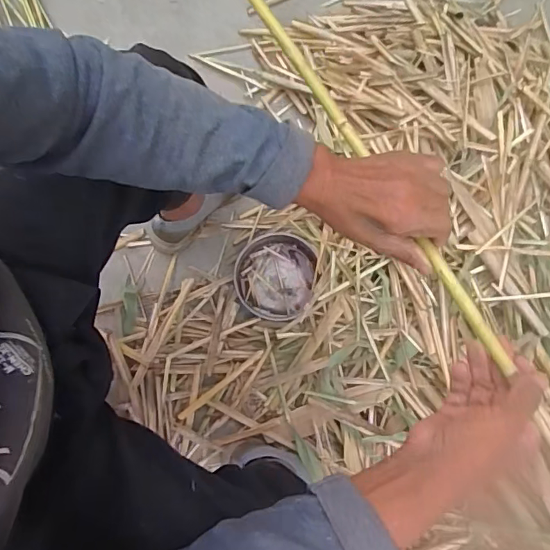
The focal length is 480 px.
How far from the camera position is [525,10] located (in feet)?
3.558

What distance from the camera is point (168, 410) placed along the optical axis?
87.8 centimetres

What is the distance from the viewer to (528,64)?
2.986 feet

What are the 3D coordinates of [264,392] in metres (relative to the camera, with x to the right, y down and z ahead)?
(-0.018, 0.213, 0.874)

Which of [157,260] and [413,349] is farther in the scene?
[157,260]

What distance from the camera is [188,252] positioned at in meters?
0.979

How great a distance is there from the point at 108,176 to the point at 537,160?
2.473 ft

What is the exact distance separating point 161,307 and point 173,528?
21.30 inches

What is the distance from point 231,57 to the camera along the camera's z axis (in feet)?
3.533

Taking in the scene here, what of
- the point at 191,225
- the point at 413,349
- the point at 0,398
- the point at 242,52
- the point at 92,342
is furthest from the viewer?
the point at 242,52

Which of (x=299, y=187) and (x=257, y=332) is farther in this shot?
(x=257, y=332)

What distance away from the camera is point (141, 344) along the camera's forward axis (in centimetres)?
90.4

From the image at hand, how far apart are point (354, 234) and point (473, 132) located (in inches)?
21.77

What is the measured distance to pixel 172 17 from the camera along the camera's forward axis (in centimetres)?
116.0

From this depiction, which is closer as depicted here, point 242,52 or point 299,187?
point 299,187

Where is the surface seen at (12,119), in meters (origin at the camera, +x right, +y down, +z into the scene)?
(-0.172, -0.103, 0.317)

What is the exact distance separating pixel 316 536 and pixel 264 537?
0.125ft

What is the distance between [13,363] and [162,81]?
0.247 metres

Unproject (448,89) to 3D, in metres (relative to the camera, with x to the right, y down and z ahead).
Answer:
(0.315, -0.338, 0.878)

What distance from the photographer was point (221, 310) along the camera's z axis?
89.9 cm

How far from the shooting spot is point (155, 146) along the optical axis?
393 mm

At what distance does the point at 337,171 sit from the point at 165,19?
0.957 metres

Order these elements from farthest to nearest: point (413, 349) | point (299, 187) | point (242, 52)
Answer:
point (242, 52) > point (413, 349) > point (299, 187)
